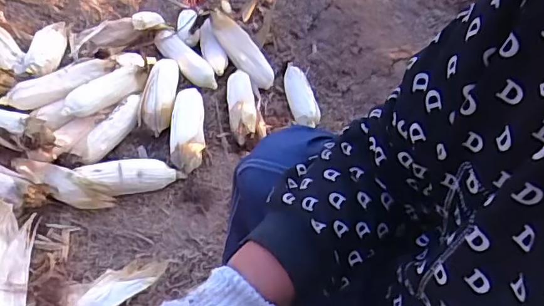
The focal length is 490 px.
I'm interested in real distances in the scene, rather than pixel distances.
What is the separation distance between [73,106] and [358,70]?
0.695 meters

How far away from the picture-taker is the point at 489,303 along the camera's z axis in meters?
0.265

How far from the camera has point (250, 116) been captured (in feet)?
3.570

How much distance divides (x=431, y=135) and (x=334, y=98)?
3.065ft

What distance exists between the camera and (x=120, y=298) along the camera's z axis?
0.720 meters

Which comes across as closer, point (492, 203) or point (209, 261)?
point (492, 203)

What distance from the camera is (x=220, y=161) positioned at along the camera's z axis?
3.450 feet

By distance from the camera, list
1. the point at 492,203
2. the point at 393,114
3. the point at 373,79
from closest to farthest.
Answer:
1. the point at 492,203
2. the point at 393,114
3. the point at 373,79

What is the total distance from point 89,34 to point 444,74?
1073 mm

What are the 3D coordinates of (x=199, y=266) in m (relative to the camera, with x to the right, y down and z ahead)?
(-0.131, 0.204, 0.881)

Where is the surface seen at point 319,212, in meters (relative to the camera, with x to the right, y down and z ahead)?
(0.038, 0.049, 0.396)

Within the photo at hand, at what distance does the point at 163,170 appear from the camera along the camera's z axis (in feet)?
3.248

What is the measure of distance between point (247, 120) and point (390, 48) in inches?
17.70

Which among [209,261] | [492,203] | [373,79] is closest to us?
[492,203]

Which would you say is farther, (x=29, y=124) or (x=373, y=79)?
(x=373, y=79)

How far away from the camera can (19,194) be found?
89.2 cm

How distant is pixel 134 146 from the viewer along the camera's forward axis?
1079 millimetres

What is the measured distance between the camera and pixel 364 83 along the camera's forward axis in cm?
122.5

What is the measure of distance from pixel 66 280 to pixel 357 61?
859 millimetres

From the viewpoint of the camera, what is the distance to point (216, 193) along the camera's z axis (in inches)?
38.98

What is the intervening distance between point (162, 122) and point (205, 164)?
0.149 meters

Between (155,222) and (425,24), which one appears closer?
(155,222)

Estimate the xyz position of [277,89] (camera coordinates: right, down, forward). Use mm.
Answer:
(16, -166, 1271)
